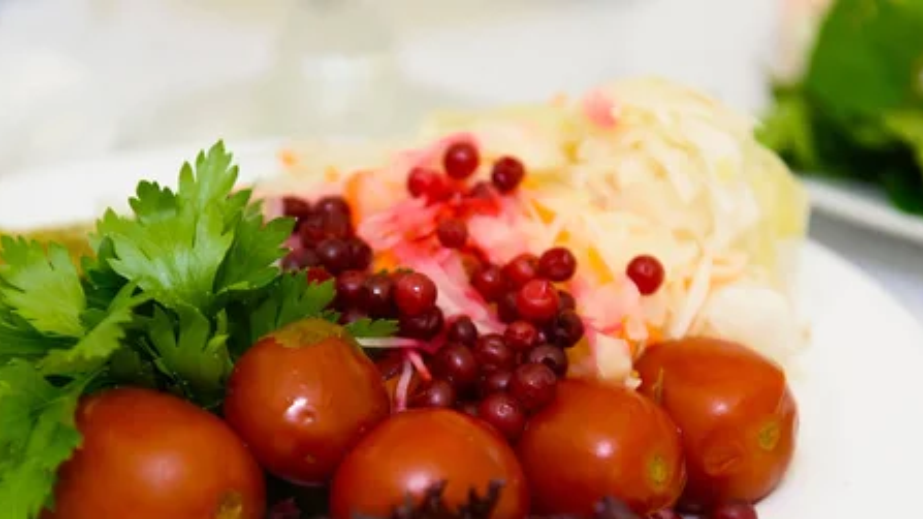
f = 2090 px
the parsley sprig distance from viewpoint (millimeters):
422
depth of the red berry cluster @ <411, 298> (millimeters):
472
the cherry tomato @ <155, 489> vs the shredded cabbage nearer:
cherry tomato
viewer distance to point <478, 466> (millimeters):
417
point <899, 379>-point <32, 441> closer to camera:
point <32, 441>
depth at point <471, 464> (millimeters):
417
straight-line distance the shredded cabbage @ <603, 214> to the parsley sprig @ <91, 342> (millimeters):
157
